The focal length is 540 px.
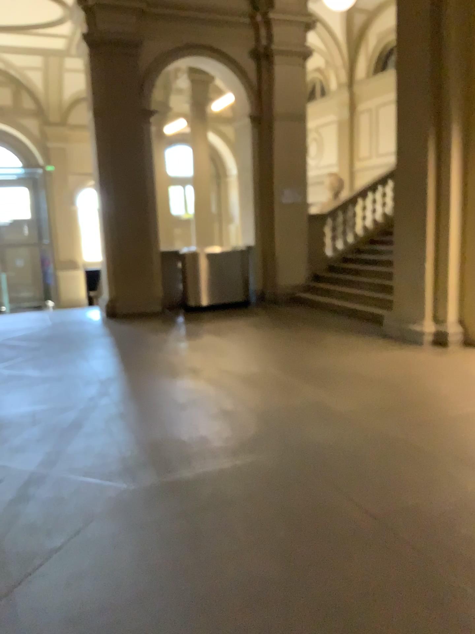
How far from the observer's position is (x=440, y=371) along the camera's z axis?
193 inches

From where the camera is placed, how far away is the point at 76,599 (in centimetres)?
214

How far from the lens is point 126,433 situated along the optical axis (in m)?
3.77

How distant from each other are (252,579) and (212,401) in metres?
2.22

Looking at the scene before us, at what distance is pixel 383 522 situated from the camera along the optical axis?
8.45 ft

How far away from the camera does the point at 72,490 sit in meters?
2.99

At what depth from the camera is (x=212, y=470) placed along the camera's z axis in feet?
10.5

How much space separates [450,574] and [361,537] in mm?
403

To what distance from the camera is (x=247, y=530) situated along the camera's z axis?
8.40ft

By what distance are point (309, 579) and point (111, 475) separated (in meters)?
1.42

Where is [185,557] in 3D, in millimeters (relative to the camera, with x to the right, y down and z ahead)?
(-232, 1058, 2365)

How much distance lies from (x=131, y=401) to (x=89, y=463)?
1.11 metres

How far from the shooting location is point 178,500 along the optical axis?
2.85 meters

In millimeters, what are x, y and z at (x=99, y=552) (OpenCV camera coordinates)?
(-626, 1063, 2426)

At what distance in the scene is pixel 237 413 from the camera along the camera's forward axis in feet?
13.5

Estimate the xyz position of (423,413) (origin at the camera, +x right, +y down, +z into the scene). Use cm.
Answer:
(134, 72, 394)
